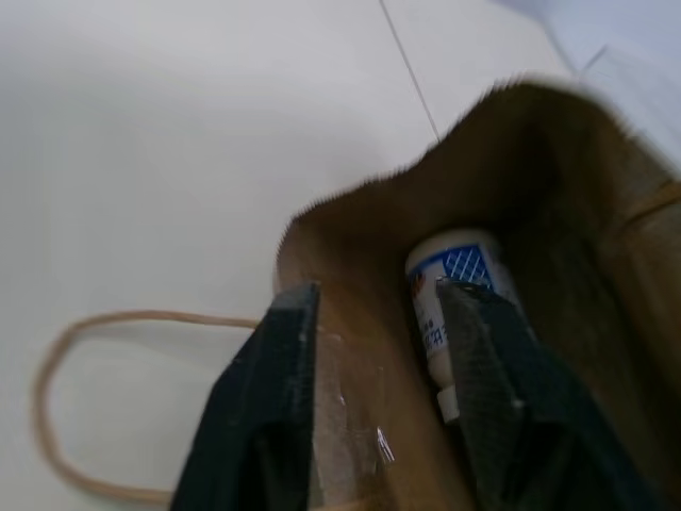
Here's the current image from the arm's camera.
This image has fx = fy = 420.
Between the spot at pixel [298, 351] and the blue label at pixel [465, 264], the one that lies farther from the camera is the blue label at pixel [465, 264].
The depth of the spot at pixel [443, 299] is 9 centimetres.
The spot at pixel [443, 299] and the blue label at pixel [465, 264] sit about 13 centimetres from each other.
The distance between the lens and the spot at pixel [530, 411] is 6 centimetres.
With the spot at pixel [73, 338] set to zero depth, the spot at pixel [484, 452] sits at -8 centimetres.
